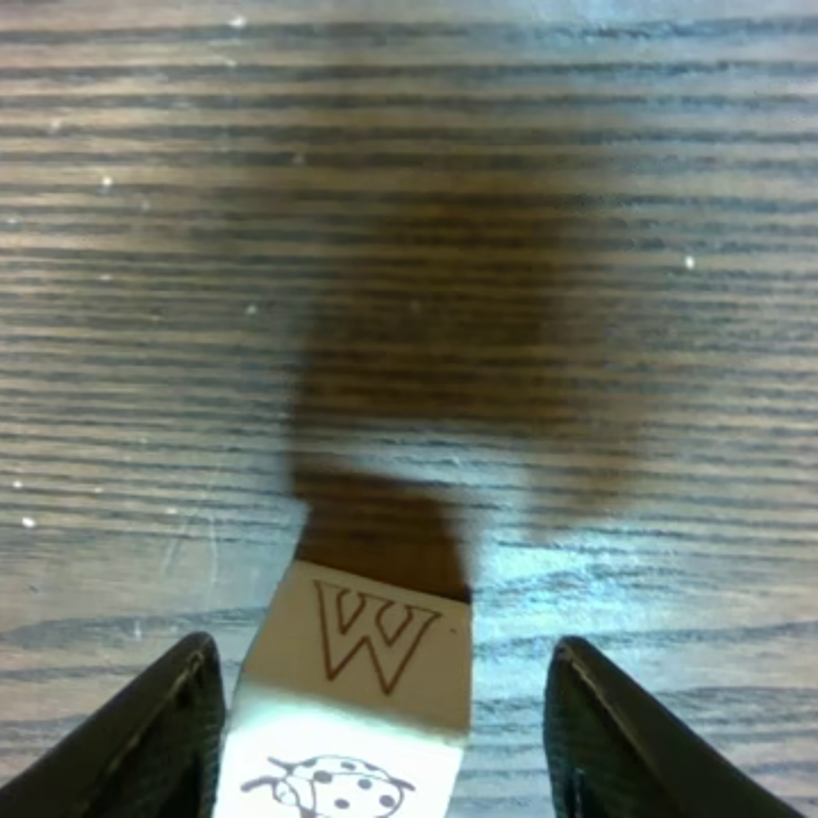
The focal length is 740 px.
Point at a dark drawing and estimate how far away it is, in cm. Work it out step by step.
Pixel: (332, 785)
Edges: (241, 786), (412, 786)
Apparent span = 412 − 241 = 171 px
True span ≈ 2.1 cm
Distance = focal length × true span ÷ apparent span = 740 × 2.1 ÷ 171 = 9.1 cm
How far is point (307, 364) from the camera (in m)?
0.109
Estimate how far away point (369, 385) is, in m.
0.109
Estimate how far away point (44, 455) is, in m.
0.120
